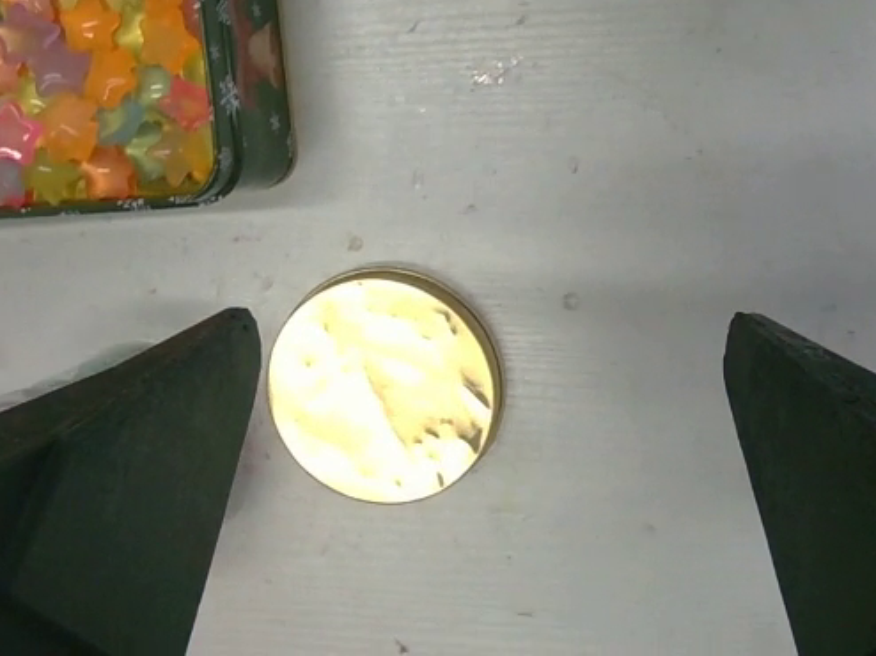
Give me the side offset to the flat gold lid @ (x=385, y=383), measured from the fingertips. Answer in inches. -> 1.5 inches left.
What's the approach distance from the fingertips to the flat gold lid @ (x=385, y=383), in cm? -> 4.8 centimeters.
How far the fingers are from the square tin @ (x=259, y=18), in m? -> 0.151 meters.
